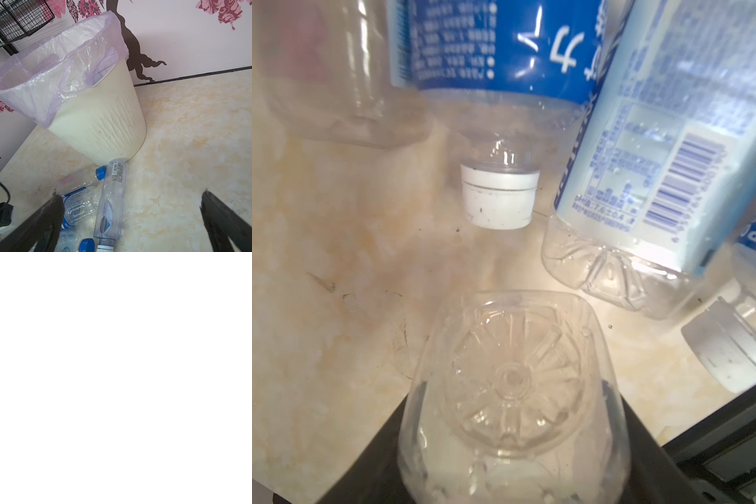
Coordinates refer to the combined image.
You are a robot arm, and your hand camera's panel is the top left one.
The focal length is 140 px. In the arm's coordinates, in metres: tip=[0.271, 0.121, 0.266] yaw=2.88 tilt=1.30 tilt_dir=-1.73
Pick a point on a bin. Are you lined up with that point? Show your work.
Bin: pixel (102, 122)
Spot straight below the gripper: (179, 249)
Gap right in the picture ≈ -0.088 m
Gap up in the picture ≈ 0.173 m
Picture right, in the arm's axes = (cos(yaw), sin(yaw)) = (cos(2.88), sin(2.88)) = (-0.966, 0.259)
Picture up, in the arm's axes = (-sin(yaw), cos(yaw)) = (-0.259, -0.966)
Move = gap right × picture right + gap up × picture up = -0.088 × (-0.966, 0.259) + 0.173 × (-0.259, -0.966) = (0.040, -0.190) m
Target = tip + move = (0.271, 0.121) + (0.040, -0.190) = (0.311, -0.069) m
Distance to move = √(0.040² + (-0.190)²) = 0.194 m
Lined up (within 0.02 m)? 0.194 ≥ 0.02, so no
